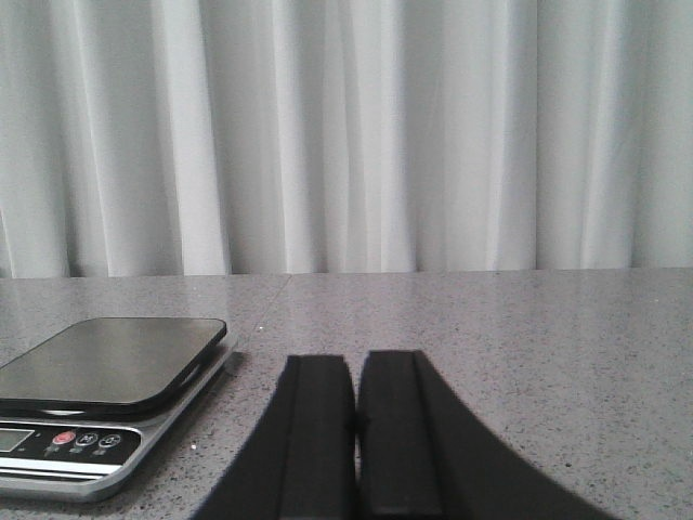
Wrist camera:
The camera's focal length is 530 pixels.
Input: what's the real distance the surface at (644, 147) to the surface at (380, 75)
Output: 13.7 inches
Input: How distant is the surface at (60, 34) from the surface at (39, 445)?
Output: 24.1 inches
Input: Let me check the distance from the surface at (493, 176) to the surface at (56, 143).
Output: 23.7 inches
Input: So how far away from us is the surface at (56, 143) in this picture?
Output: 29.6 inches
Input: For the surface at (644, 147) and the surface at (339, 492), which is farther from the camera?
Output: The surface at (644, 147)
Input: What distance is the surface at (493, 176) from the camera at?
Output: 27.5 inches
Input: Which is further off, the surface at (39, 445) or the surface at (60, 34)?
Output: The surface at (60, 34)
